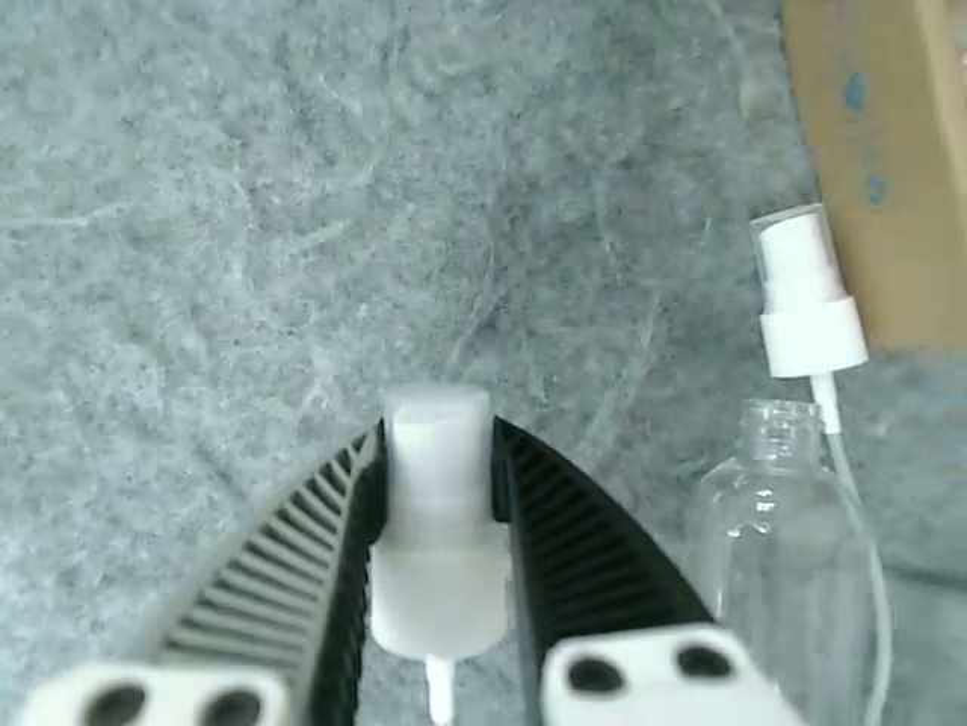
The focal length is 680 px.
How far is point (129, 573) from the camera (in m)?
0.185
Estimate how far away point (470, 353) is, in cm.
18.6
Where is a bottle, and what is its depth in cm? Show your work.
Pixel: (777, 563)
Opposite edges: (686, 566), (867, 561)
Size in the image = √((867 − 686)² + (566 − 561)²) = 181 px
Physical size ≈ 4.9 cm
Distance = focal length × physical size / size in the image = 680 × 4.9 / 181 = 18.4 cm
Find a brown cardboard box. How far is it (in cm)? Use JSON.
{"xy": [874, 64], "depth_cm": 14.5}
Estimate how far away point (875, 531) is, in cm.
18.8
